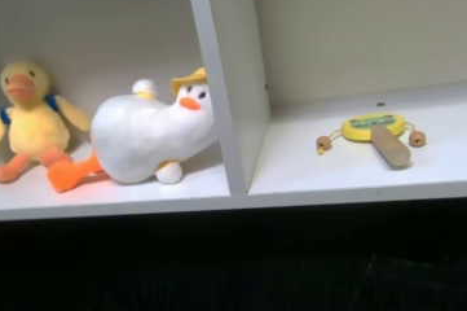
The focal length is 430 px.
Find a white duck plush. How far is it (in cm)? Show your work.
Position in the image: (150, 132)
Edge pixels: (122, 97), (137, 182)
Size in the image = sqrt((137 - 122)^2 + (182 - 97)^2) = 86 px
Actual size ≈ 7.4 cm
Distance = focal length * actual size / size in the image = 430 * 7.4 / 86 = 37.0 cm
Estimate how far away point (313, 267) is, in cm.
36.1
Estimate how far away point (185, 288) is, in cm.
37.5
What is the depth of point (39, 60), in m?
0.490
